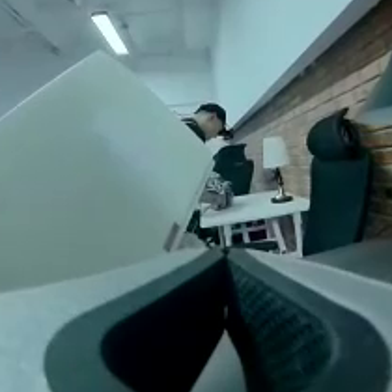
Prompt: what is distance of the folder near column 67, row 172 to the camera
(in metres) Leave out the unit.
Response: 0.301

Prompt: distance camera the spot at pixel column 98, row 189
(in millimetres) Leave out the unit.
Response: 320

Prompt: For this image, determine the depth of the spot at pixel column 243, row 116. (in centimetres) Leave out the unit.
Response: 265.6

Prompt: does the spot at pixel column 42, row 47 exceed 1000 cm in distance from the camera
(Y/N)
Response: N

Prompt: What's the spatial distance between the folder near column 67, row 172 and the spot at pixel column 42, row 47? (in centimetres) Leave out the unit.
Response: 567.9

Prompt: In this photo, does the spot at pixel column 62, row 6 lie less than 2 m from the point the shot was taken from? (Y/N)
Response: N

